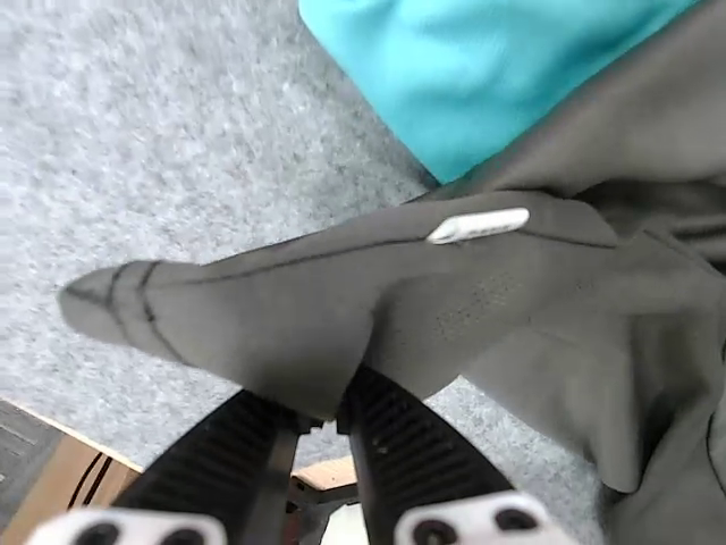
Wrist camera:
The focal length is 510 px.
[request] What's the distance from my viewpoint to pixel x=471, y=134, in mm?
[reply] The depth is 173 mm.
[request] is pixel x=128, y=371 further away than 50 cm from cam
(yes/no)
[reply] no
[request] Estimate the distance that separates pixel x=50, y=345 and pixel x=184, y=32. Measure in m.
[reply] I get 0.156 m.
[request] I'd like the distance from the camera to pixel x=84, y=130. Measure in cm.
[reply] 19.0 cm, roughly.
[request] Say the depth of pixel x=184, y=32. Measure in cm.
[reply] It's 17.5 cm away.
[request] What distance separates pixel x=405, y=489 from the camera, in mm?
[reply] 83 mm from the camera.
